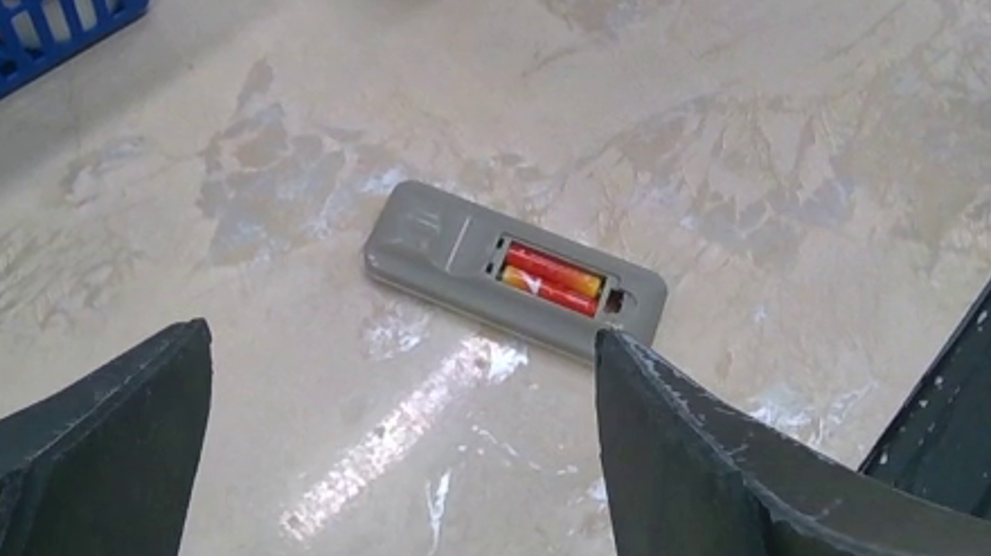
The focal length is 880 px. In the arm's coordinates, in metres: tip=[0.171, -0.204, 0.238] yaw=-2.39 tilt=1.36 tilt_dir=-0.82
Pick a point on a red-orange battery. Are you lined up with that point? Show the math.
Red-orange battery: at (552, 271)
Where the gripper would land if lowered straight down: (413, 548)
Error right in the image ≈ 0.059 m
Error up in the image ≈ 0.110 m
Image right, in the arm's axes = (cos(yaw), sin(yaw)) = (cos(-2.39), sin(-2.39)) = (-0.731, -0.683)
Image up, in the arm's axes = (-sin(yaw), cos(yaw)) = (0.683, -0.731)
Move = error right · image right + error up · image up = 0.059 · (-0.731, -0.683) + 0.110 · (0.683, -0.731) = (0.032, -0.121) m
Target = tip + move = (0.171, -0.204) + (0.032, -0.121) = (0.203, -0.325) m
Distance to move = √(0.032² + (-0.121)²) = 0.125 m
Lined up (within 0.02 m)? 0.125 ≥ 0.02, so no
